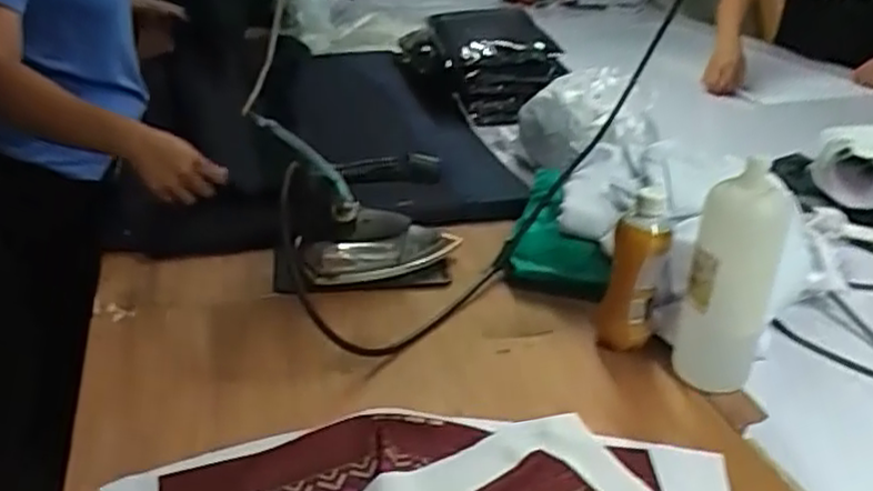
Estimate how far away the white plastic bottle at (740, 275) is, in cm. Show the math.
Endpoints: (761, 157), (704, 391)
Physical size: about 24.8 cm
Size in the image = sqrt((761 - 704)^2 + (391 - 157)^2) = 241 px
Focal length: about 760 px
Depth = focal length * physical size / size in the image = 760 * 24.8 / 241 = 78.2 cm
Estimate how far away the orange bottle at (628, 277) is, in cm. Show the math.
Endpoints: (655, 184), (619, 350)
Physical size: about 18.4 cm
Size in the image = sqrt((655 - 619)^2 + (350 - 184)^2) = 170 px
Depth = focal length * physical size / size in the image = 760 * 18.4 / 170 = 82.3 cm
